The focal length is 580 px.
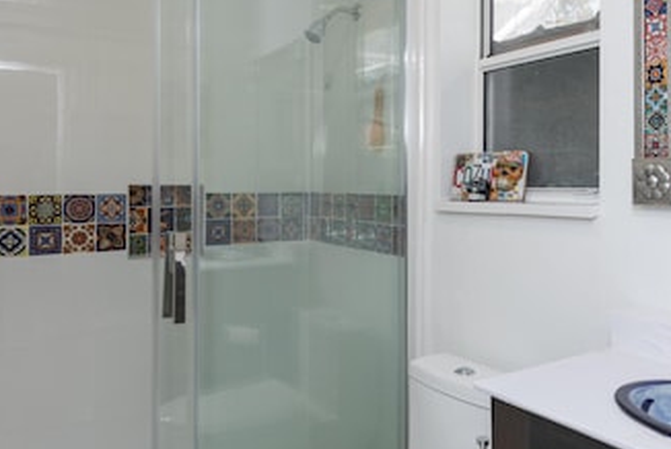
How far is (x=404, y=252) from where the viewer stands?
2.03 meters

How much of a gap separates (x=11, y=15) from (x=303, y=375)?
1.63 m

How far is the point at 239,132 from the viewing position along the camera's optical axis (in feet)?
5.56

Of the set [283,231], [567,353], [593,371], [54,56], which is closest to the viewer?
[593,371]

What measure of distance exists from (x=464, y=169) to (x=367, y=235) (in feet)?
1.32

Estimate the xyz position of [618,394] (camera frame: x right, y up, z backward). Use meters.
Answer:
(0.51, -0.30, -1.04)

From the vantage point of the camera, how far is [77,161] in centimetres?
223

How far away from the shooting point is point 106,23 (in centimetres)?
223

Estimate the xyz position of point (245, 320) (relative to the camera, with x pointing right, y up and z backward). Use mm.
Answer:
(-266, -283, -1775)

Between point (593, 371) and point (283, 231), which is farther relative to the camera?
point (283, 231)

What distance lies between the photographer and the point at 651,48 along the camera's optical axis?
1.24 meters

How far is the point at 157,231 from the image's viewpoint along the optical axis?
1.68 metres

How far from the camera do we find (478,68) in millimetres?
1894

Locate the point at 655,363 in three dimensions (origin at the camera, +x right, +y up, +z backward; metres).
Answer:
(0.68, -0.29, -1.22)

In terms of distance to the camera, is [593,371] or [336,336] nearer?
[593,371]

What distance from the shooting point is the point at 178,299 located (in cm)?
166

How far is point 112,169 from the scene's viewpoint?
2289mm

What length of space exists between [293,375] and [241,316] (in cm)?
29

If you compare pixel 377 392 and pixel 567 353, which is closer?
pixel 567 353

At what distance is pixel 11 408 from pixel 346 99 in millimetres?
1617

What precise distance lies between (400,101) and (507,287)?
74cm

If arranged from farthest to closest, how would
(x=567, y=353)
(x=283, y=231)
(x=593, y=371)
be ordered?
(x=283, y=231), (x=567, y=353), (x=593, y=371)

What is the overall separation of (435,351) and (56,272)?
1.42m
